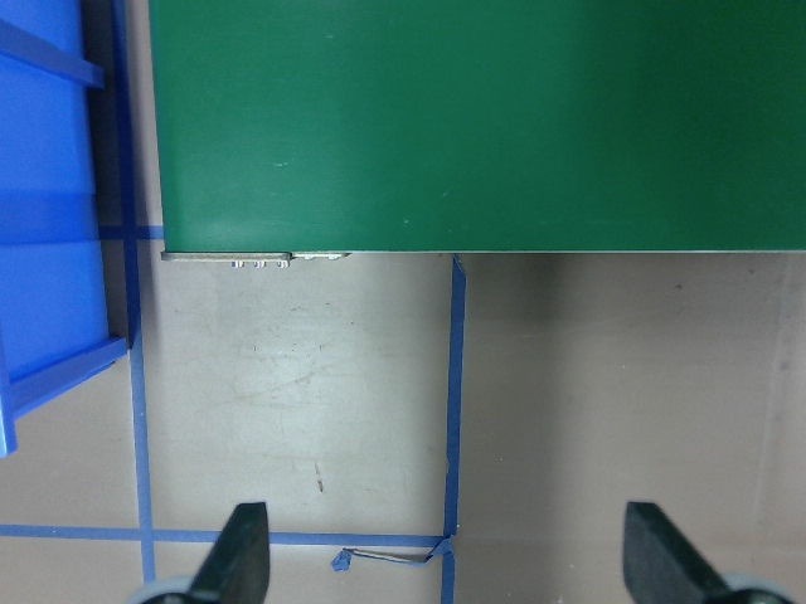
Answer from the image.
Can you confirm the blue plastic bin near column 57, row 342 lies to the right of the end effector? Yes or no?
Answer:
No.
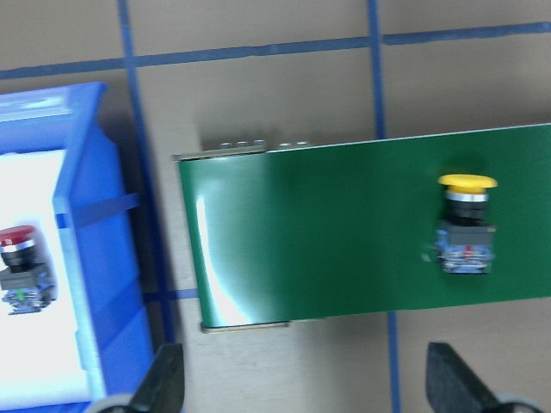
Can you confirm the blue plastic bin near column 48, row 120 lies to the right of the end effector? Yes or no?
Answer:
No.
